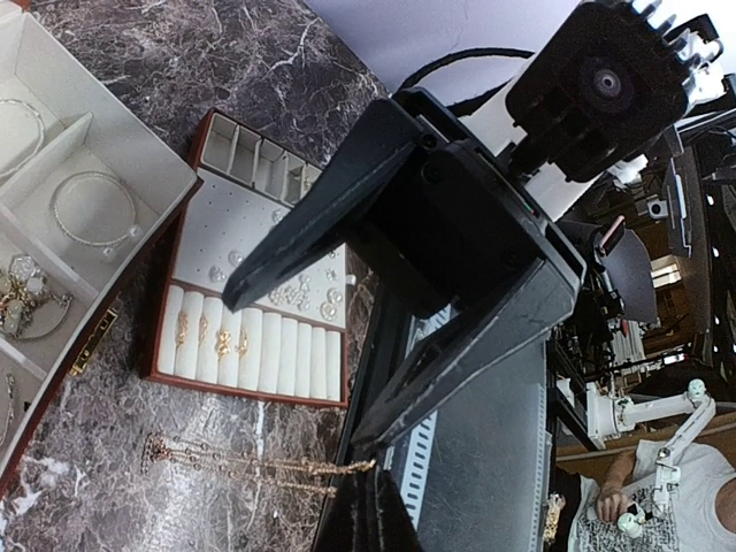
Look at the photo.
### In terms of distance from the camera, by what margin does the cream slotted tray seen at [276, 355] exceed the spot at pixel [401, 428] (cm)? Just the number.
17.1

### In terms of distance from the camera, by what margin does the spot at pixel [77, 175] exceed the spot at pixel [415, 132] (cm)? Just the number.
8.8

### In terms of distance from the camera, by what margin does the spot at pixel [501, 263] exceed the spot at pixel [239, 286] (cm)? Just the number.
3.3

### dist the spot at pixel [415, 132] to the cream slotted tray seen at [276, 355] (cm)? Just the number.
19.2

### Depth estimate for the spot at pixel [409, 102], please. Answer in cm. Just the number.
14.1

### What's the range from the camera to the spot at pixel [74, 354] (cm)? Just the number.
14.0

